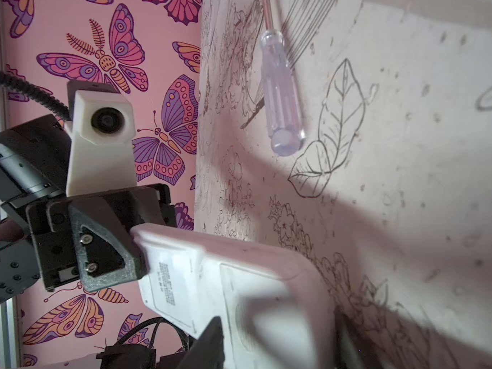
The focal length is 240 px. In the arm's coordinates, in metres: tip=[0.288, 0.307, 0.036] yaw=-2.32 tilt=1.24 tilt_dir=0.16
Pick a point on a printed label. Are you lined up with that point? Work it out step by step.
Printed label: at (166, 283)
Spot straight below the gripper: (274, 330)
Offset right in the image ~ -0.067 m
Offset up in the image ~ 0.007 m
Image right, in the arm's axes = (cos(yaw), sin(yaw)) = (cos(-2.32), sin(-2.32)) = (-0.681, -0.732)
Image up, in the arm's axes = (-sin(yaw), cos(yaw)) = (0.732, -0.681)
Move = offset right * image right + offset up * image up = -0.067 * (-0.681, -0.732) + 0.007 * (0.732, -0.681) = (0.051, 0.044) m
Target = tip + move = (0.288, 0.307) + (0.051, 0.044) = (0.339, 0.351) m
Distance to move = sqrt(0.051**2 + 0.044**2) = 0.067 m
Lined up (within 0.02 m)? 0.067 >= 0.02, so no
